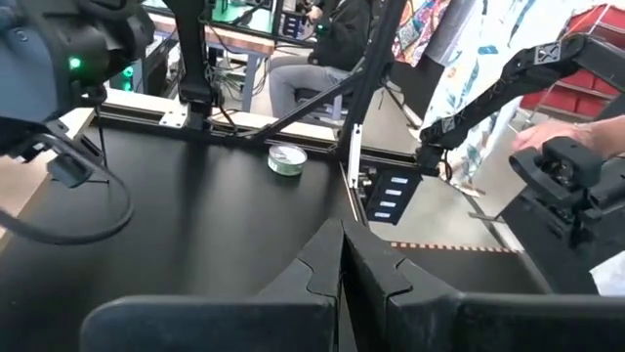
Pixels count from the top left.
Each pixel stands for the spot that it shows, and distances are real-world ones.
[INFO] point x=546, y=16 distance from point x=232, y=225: 280.2 cm.
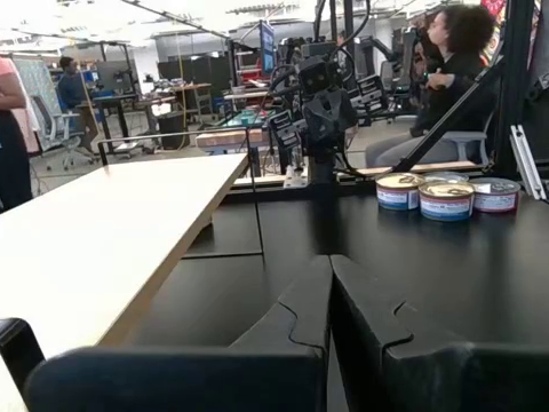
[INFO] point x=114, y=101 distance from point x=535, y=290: 437.1 cm.
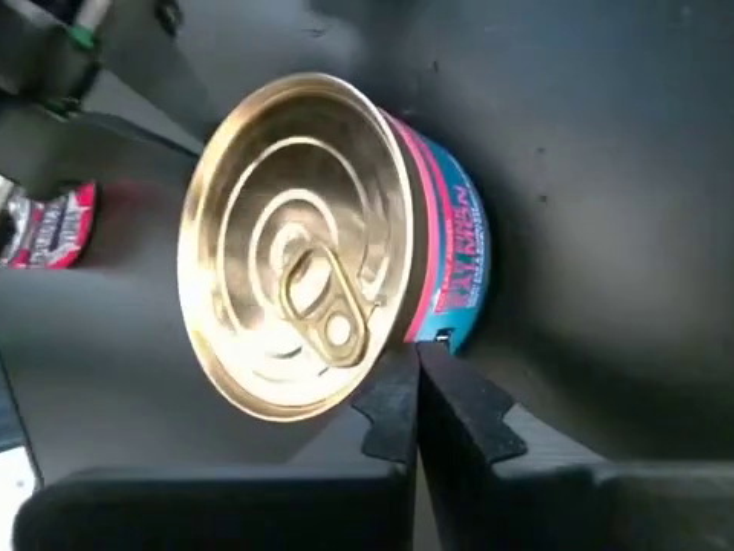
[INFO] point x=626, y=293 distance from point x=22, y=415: 38.0 cm.
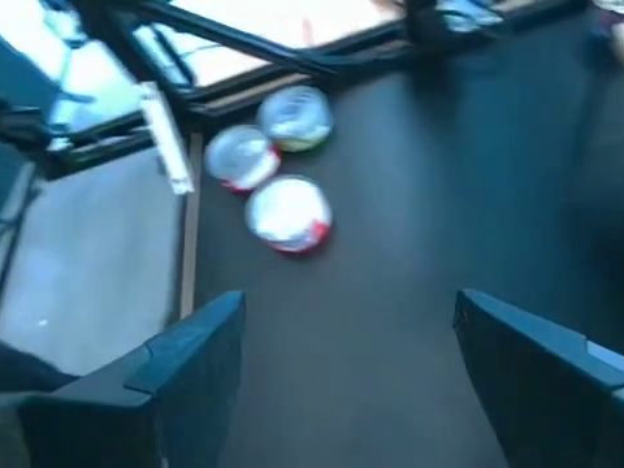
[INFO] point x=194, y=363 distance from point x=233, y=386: 2.7 cm.
